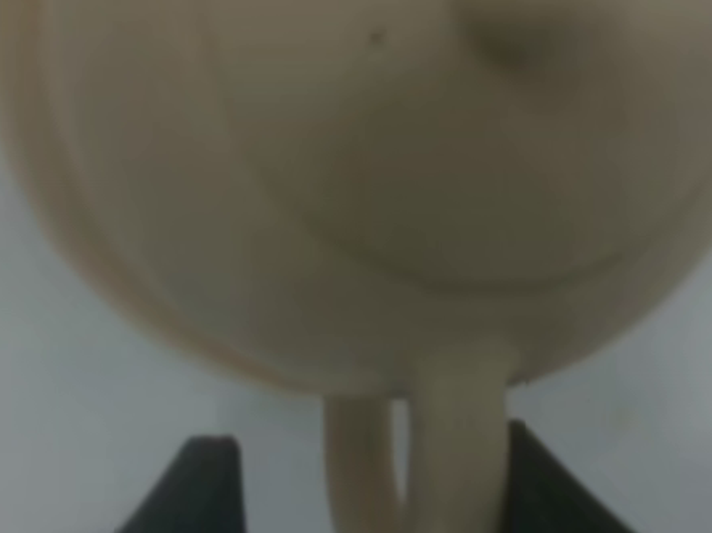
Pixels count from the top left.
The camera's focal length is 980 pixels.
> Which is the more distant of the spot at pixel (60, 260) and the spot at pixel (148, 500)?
the spot at pixel (60, 260)
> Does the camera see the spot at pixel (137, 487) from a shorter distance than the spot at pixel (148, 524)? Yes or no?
no
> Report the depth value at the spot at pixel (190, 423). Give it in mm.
159 millimeters
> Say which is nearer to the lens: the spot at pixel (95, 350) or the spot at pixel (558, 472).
the spot at pixel (558, 472)
